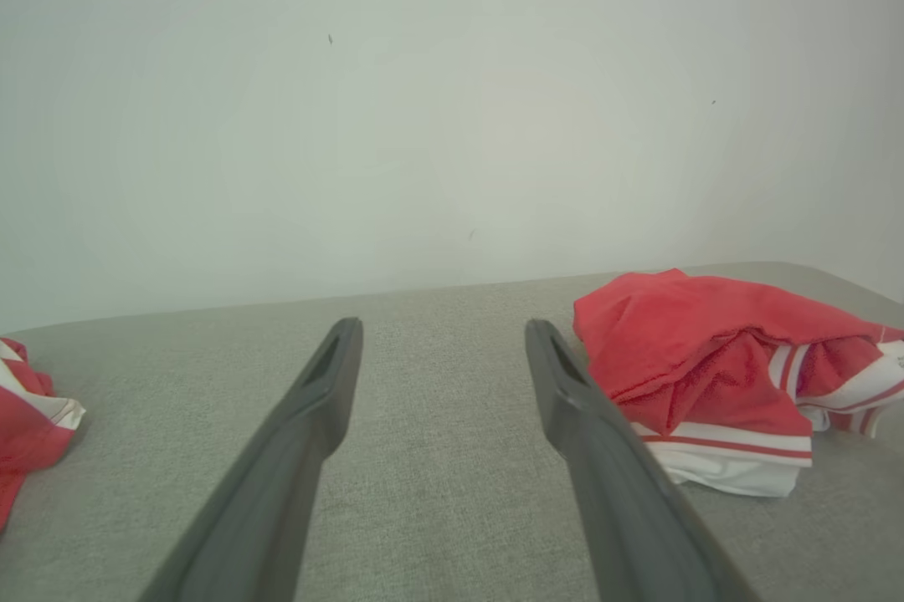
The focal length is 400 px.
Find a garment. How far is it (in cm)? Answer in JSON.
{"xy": [735, 364], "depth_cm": 19.4}
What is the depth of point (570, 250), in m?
0.651
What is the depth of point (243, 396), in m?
0.269
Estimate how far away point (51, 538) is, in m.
0.183
